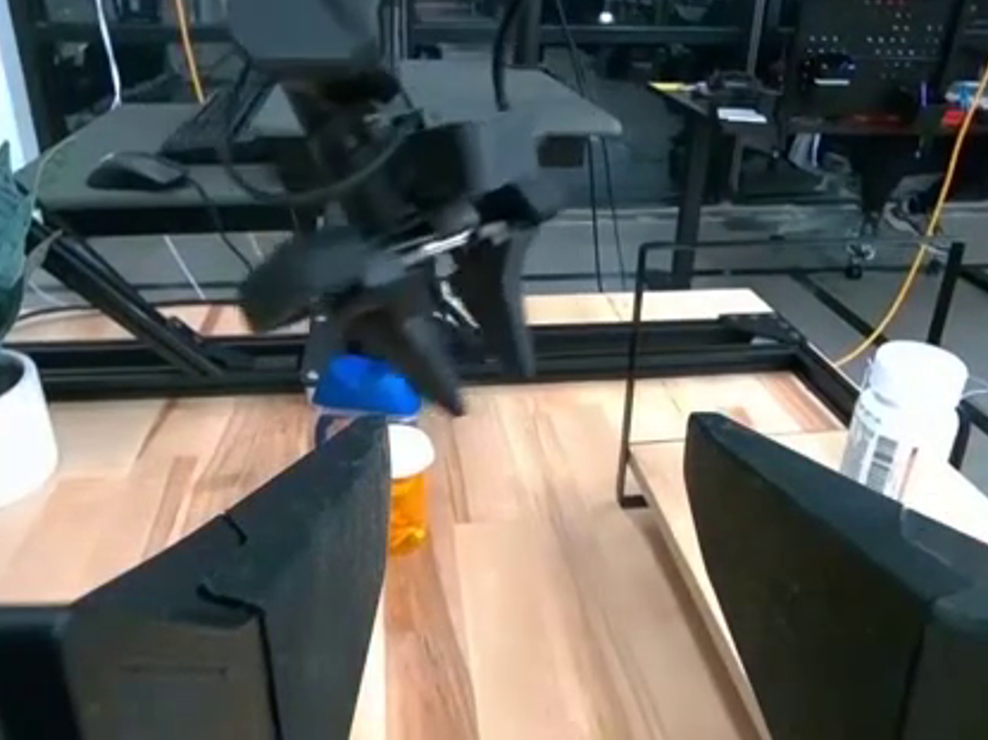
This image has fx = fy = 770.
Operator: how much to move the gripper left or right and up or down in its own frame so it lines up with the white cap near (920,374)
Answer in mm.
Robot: 220 mm right; 116 mm down
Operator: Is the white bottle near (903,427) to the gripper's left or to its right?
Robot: right
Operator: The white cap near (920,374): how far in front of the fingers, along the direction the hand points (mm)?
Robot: 269 mm
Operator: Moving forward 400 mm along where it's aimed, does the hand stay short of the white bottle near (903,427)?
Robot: no
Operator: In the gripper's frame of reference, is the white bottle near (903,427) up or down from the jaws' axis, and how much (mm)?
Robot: 142 mm down
